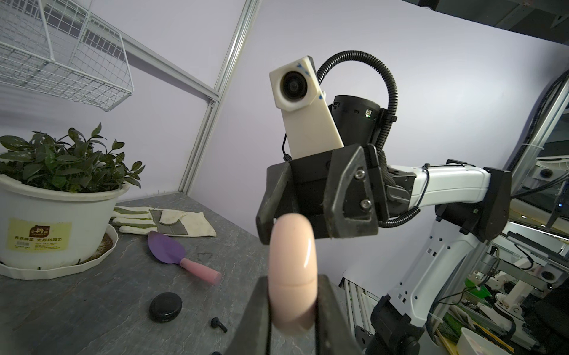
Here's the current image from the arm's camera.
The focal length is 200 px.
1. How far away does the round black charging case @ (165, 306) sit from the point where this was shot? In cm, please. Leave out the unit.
33.9
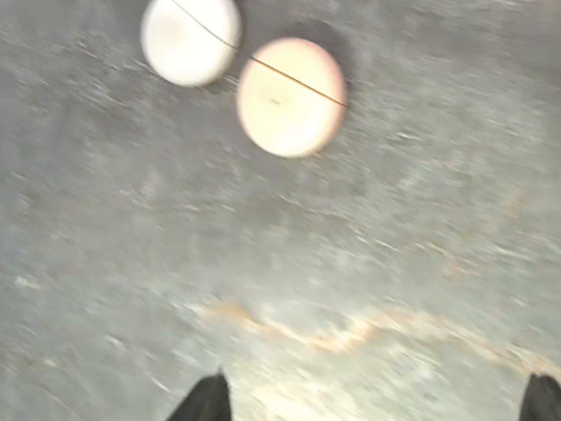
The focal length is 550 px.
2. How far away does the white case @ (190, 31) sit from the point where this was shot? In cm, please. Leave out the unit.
26.1
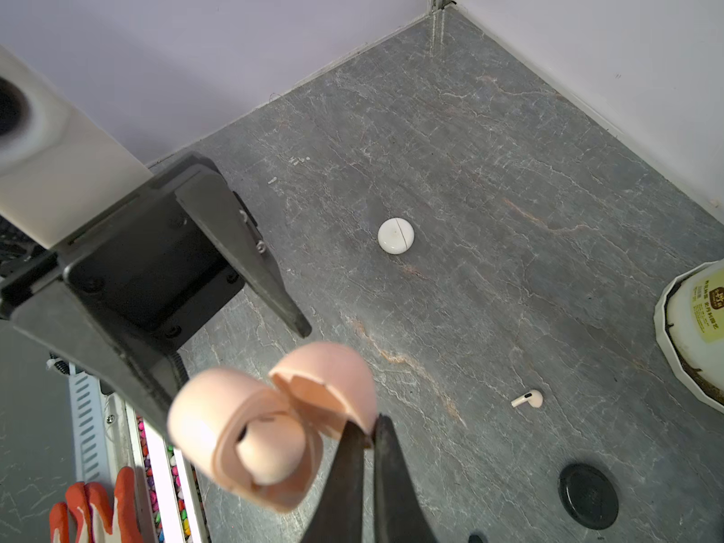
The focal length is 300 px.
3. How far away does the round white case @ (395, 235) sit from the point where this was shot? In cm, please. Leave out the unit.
41.5
